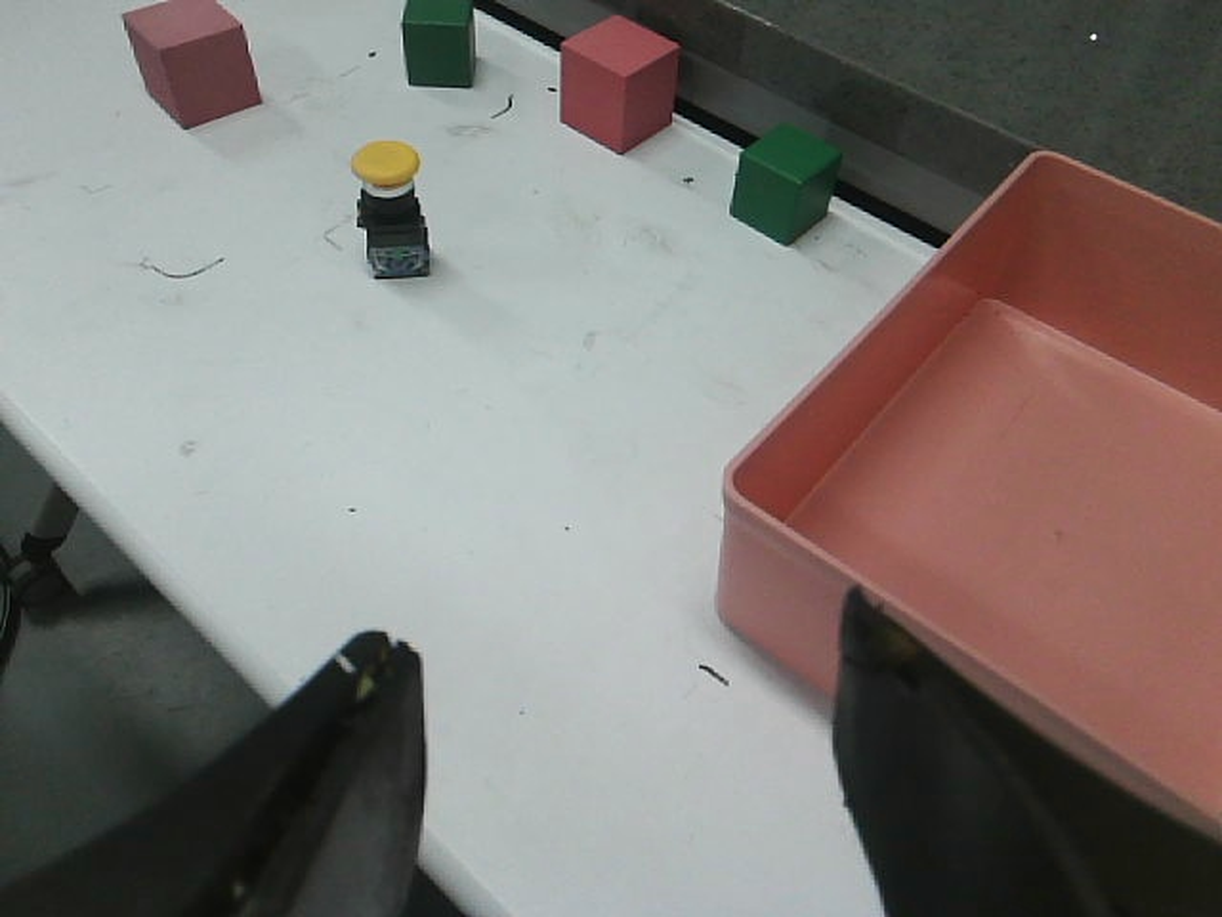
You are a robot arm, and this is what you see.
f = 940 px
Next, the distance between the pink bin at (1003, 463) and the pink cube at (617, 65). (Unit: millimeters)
357 mm

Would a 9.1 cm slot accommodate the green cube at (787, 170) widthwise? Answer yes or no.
Yes

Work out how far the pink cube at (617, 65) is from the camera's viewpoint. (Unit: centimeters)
It's roughly 63.4 cm from the lens.

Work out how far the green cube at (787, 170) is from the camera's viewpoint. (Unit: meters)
I'd estimate 0.589 m.

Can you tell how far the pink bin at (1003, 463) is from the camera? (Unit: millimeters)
Roughly 507 mm from the viewpoint.

